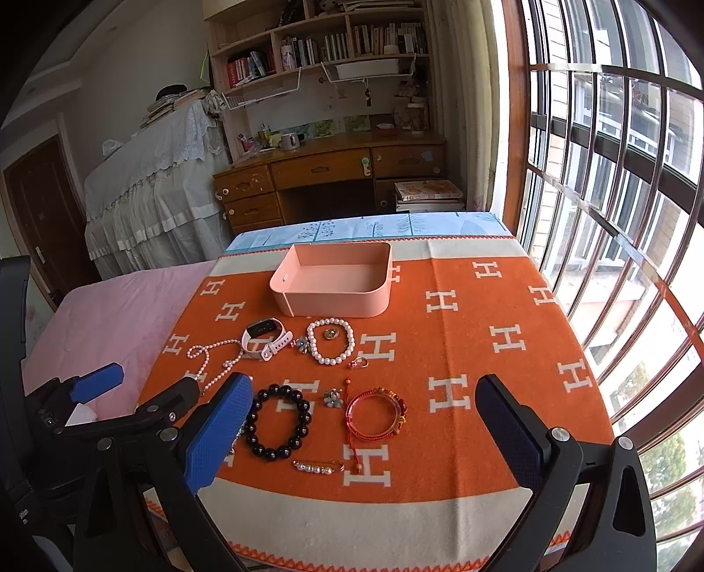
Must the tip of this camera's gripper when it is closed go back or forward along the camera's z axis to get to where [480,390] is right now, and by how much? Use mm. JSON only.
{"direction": "back", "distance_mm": 25}

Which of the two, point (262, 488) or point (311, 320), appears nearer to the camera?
point (262, 488)

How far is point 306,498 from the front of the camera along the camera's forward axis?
21.0 centimetres

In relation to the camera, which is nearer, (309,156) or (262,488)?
(262,488)

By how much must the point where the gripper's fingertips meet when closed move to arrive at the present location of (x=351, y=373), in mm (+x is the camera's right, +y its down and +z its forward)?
(-15, 49, 187)

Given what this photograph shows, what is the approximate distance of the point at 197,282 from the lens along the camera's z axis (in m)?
0.75

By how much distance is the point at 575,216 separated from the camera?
1.842ft

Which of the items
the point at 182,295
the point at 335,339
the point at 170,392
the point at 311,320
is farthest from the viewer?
the point at 182,295

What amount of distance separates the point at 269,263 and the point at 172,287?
529 mm

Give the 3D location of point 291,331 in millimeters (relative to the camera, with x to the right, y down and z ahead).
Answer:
(-104, 42, 380)

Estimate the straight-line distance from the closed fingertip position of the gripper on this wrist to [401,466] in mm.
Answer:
162

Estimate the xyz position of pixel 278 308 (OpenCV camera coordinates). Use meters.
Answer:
(-0.138, 0.009, 0.421)

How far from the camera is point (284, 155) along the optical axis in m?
1.12

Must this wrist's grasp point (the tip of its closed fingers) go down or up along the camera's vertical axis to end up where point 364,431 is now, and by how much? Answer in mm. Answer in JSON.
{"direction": "down", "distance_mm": 98}

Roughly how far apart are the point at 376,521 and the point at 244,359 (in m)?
0.27

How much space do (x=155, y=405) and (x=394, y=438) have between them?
0.729ft

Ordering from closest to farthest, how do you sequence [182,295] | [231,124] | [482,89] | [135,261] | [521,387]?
[521,387], [482,89], [182,295], [231,124], [135,261]

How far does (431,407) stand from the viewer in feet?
0.89

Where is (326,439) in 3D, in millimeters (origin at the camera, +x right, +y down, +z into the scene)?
(-39, 144, 257)

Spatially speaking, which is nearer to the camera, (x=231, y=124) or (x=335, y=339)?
(x=335, y=339)

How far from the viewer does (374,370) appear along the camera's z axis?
31.5 centimetres

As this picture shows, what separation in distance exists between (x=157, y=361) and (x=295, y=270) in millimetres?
305

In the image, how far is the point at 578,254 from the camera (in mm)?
606

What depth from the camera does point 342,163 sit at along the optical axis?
3.727 ft

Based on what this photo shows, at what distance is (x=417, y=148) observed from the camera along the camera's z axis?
41.71 inches

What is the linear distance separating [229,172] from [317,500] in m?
1.44

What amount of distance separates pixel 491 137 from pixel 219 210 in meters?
1.43
